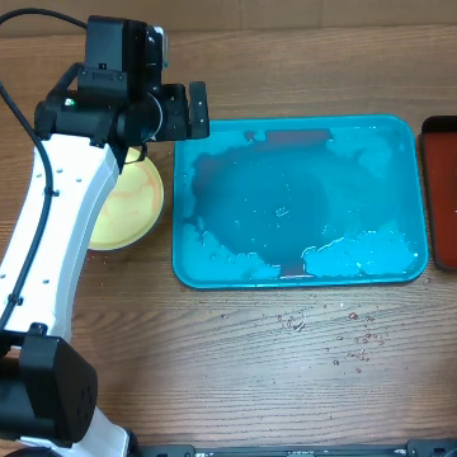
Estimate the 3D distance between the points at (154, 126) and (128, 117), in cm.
11.9
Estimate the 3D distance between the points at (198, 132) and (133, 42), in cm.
15.5
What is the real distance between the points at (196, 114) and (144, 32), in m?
0.137
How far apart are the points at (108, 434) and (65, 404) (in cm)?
21.8
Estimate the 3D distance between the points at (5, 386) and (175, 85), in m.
0.382
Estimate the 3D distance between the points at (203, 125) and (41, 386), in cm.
38.4
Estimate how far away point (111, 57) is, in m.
0.563
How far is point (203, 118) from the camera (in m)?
0.706
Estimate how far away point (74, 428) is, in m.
0.464
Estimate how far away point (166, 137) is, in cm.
69.8
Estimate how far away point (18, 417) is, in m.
0.456
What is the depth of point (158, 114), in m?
0.662
